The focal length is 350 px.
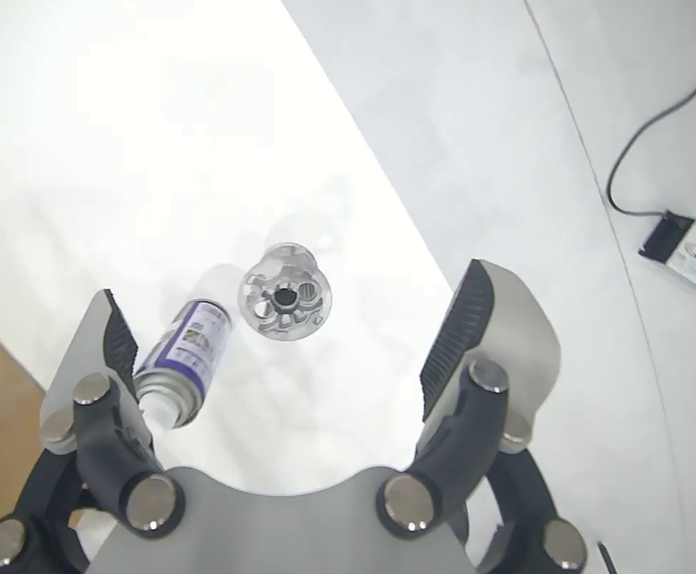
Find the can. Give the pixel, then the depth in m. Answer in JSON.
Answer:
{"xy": [186, 349], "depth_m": 0.197}

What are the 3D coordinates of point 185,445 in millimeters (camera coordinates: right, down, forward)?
(-156, 154, 331)

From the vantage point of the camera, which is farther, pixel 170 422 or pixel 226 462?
pixel 226 462

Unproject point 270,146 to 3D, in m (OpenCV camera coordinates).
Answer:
(-0.052, -0.091, 0.218)

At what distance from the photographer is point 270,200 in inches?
9.21

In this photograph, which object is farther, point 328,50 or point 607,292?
point 607,292

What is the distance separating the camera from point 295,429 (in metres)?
0.331

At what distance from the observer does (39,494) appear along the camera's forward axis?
2.58 inches

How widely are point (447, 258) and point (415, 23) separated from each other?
1.855 feet

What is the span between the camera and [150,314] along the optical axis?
26.6cm

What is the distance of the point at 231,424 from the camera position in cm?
32.4

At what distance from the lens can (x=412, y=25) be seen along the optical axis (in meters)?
0.704

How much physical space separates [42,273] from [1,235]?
41mm

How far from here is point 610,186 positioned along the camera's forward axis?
900 mm

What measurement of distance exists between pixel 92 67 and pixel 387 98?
2.296ft

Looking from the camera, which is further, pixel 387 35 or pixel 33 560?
pixel 387 35

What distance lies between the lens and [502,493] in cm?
8.0

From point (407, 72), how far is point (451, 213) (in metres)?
0.354
